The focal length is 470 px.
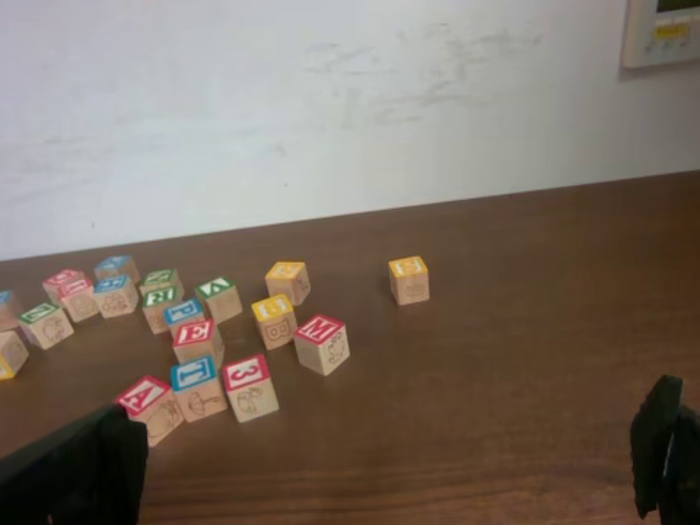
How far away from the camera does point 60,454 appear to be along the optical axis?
77mm

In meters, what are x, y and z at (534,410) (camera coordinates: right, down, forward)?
(0.122, 0.097, 0.307)

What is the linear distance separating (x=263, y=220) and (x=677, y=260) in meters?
0.473

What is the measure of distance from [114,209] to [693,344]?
0.642 metres

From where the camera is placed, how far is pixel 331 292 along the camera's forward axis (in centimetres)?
46.8

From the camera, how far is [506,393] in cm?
32.4

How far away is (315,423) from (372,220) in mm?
326

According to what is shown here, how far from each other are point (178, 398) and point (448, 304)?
23.4 cm

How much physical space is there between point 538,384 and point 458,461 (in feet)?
0.285

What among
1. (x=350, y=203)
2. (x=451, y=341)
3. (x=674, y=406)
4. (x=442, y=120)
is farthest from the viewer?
(x=350, y=203)

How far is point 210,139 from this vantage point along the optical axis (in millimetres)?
581

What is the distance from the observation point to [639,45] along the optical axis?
526 millimetres

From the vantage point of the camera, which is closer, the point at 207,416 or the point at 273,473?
the point at 273,473

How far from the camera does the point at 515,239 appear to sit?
509 mm

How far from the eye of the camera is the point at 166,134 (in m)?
0.577

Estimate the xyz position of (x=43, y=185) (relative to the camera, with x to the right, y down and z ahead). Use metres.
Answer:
(-0.389, -0.097, 0.607)

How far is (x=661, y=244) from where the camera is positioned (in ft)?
1.518

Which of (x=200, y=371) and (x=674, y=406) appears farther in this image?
(x=200, y=371)

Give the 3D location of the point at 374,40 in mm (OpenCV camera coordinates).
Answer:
(27, -250, 528)

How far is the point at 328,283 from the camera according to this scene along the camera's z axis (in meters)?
0.486

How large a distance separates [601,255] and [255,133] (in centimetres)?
41.1

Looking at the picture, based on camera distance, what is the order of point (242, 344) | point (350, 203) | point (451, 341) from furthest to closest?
point (350, 203) → point (242, 344) → point (451, 341)

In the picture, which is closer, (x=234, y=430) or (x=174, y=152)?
(x=234, y=430)
